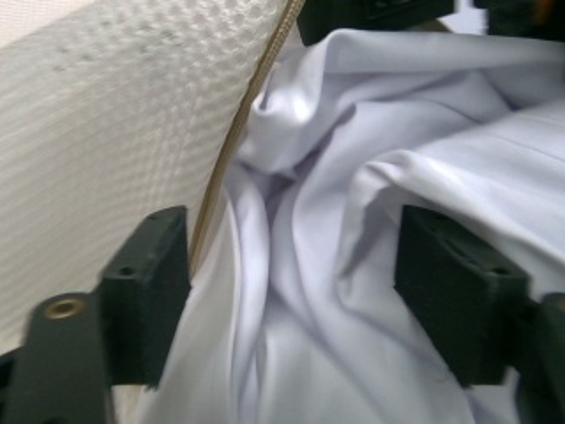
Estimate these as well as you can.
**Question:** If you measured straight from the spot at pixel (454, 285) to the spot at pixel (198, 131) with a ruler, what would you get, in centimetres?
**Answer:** Around 6.6 centimetres.

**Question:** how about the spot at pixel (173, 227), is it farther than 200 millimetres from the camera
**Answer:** Nope.

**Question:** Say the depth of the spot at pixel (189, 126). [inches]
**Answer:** Around 3.7 inches.

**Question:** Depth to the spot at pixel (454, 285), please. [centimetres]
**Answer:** Around 7.5 centimetres.

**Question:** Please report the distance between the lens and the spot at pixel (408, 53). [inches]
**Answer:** Around 3.6 inches.

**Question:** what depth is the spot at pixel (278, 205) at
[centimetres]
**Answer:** Around 10.0 centimetres.

